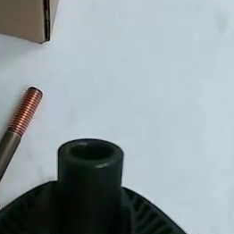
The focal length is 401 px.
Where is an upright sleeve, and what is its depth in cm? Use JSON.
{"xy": [91, 163], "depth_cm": 11.9}
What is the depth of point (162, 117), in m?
0.24
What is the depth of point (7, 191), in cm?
21.9
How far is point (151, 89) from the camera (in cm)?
23.9
